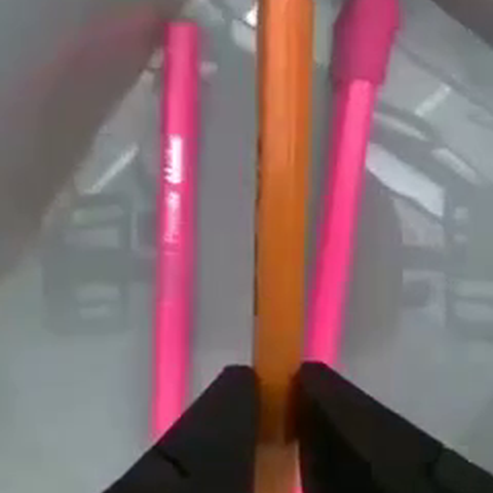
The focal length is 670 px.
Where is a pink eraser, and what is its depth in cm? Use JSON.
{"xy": [366, 19], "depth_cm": 12.5}
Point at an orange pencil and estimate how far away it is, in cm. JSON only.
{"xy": [294, 7], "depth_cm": 7.8}
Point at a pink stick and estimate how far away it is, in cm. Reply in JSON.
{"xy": [175, 255], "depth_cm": 13.8}
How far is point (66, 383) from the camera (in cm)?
15.2
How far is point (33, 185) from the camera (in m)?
0.128
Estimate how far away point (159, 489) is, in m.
0.064
